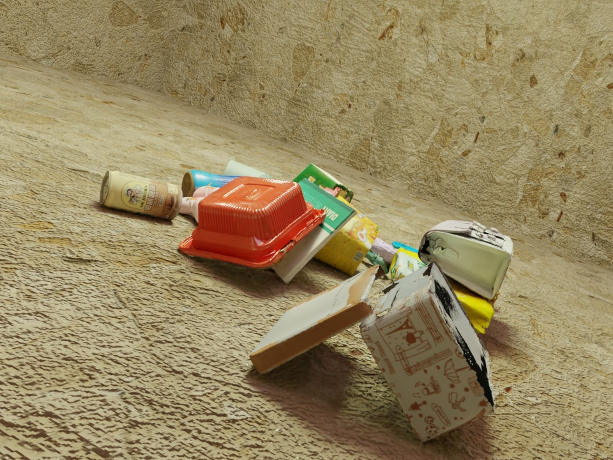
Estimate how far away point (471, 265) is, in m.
0.953
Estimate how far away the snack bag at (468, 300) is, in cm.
97.5
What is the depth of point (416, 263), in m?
1.105
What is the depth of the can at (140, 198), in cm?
93.0
